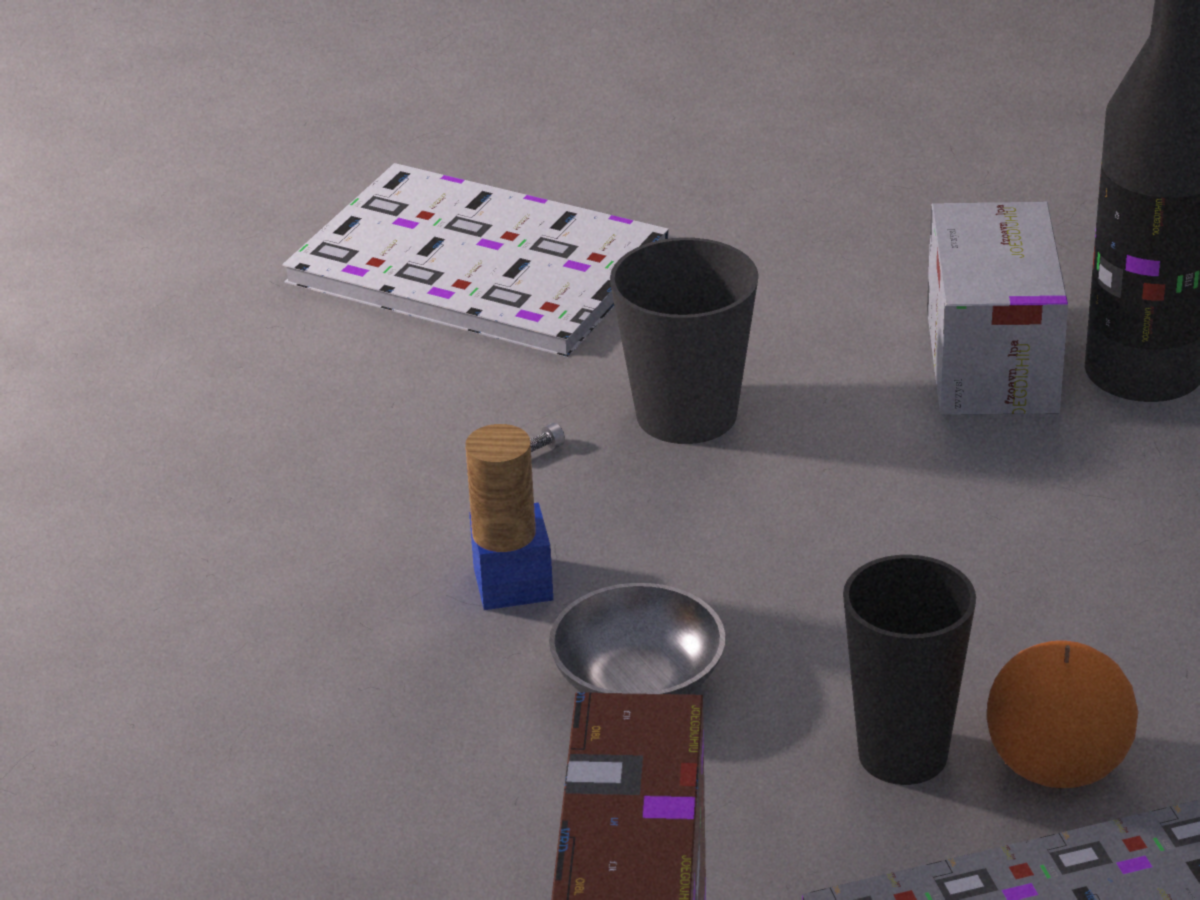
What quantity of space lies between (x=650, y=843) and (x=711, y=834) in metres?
0.295

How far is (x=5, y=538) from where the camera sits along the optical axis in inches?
65.90

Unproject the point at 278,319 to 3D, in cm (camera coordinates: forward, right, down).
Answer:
(186.0, -21.6, -8.8)

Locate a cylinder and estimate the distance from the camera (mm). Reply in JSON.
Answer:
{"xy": [500, 487], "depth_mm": 1553}

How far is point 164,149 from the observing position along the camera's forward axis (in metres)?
2.051

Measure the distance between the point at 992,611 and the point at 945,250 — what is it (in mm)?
270

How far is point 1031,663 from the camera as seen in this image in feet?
4.732

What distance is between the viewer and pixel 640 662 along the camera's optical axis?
1.555m

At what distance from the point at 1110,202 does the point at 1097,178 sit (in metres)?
0.292

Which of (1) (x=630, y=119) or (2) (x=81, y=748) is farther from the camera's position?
(1) (x=630, y=119)

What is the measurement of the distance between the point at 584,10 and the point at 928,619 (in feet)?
2.897

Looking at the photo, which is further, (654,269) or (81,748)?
(654,269)

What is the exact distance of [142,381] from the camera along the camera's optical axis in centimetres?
180.5

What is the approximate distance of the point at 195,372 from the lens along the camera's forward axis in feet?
5.944

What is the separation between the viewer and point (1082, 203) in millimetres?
1945

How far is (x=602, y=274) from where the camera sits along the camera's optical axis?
1864 millimetres

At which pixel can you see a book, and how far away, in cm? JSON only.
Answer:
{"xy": [472, 258], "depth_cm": 188.6}

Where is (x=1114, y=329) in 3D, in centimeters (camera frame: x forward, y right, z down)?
(172.9, 32.2, -7.5)

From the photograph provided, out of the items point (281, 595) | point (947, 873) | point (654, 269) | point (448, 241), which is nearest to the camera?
point (947, 873)
